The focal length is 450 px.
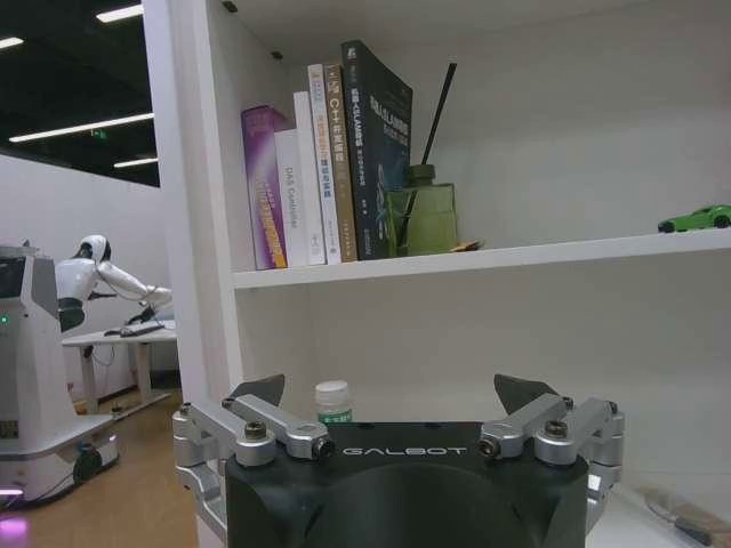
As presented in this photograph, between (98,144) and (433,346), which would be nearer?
(433,346)

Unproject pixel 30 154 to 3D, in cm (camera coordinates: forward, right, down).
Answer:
(609.2, -460.3, -169.2)

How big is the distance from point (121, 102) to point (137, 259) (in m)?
2.73

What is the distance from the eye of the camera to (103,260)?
287.6 cm

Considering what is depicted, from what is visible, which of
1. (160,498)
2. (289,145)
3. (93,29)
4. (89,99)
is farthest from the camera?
(89,99)

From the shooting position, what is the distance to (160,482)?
2.41 meters

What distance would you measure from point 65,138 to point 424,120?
23.459 feet

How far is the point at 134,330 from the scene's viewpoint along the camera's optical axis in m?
3.15

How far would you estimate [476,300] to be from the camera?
68.9 centimetres

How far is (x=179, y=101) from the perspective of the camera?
78.7 centimetres

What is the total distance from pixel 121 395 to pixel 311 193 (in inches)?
172.35

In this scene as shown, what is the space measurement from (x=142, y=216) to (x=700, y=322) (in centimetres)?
502.1

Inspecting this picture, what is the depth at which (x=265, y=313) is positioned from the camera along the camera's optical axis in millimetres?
589

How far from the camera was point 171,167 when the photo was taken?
79.0 cm

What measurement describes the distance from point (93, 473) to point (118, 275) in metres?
1.15

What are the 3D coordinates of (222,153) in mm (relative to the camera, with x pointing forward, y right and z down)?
(515, -166, -144)

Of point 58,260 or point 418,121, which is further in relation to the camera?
point 58,260

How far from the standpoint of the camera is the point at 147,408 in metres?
3.78

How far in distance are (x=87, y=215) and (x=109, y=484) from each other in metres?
2.65

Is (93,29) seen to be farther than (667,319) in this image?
Yes

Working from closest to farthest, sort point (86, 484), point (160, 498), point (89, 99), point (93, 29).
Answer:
point (160, 498) → point (86, 484) → point (93, 29) → point (89, 99)

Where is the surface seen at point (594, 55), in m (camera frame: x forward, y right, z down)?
(0.633, 0.324, -0.317)

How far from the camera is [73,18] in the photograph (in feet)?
13.43
